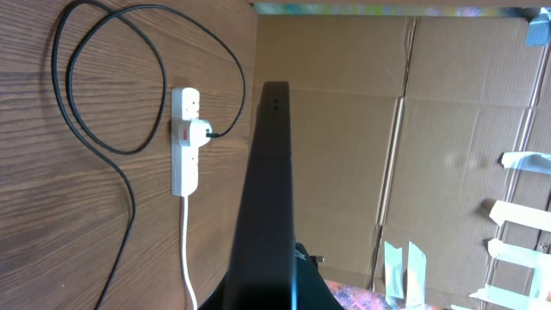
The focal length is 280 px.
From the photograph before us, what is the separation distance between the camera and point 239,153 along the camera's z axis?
0.846 metres

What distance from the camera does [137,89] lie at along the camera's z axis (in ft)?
1.394

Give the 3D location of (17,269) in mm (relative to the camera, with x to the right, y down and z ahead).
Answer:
(-276, 121, 296)

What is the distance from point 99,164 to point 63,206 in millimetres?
66

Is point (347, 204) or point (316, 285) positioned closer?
point (316, 285)

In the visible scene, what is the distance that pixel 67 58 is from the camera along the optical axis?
317 millimetres

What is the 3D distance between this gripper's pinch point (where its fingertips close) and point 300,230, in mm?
837

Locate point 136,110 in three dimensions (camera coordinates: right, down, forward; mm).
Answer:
(-215, -69, 428)

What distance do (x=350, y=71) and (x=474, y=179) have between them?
45.1cm

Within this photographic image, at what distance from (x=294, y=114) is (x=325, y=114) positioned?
9.2cm

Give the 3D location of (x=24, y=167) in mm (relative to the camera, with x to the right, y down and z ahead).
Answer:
(-263, 13, 289)

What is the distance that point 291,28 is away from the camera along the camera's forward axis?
33.11 inches

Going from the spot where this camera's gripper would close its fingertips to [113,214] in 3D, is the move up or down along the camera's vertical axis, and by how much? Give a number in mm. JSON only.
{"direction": "down", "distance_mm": 54}

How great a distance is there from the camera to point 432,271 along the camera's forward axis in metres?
0.809

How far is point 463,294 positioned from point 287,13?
96.9cm

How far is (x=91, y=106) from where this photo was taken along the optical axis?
35.4 cm

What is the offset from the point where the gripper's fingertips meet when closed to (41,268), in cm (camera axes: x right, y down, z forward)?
(-26.9, 9.6, 22.4)

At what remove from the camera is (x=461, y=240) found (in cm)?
77.8

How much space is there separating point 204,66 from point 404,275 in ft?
2.635

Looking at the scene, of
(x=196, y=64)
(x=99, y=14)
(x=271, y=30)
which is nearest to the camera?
(x=99, y=14)

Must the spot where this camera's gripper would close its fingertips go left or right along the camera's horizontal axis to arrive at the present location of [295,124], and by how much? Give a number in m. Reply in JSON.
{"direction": "right", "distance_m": 0.061}

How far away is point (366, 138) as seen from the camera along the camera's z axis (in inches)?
32.07

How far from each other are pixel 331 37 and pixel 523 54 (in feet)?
1.593

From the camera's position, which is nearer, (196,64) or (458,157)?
(196,64)

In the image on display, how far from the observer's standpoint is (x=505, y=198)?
0.737 metres

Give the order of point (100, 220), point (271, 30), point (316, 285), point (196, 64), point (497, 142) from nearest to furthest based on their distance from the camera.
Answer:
point (316, 285) → point (100, 220) → point (196, 64) → point (497, 142) → point (271, 30)

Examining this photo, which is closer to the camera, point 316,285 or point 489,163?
point 316,285
